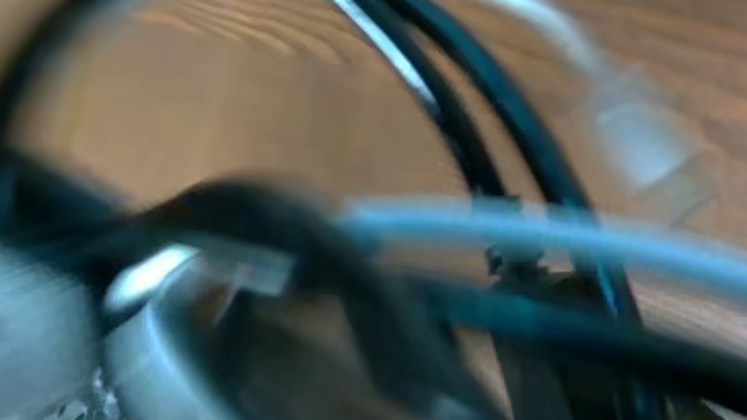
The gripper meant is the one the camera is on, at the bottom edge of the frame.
jaw tips to the small plug @ (641,141) forward along the approach axis: 7.5 inches.
the small plug @ (641,141) left-right offset from the gripper axis: 4.5 inches right.
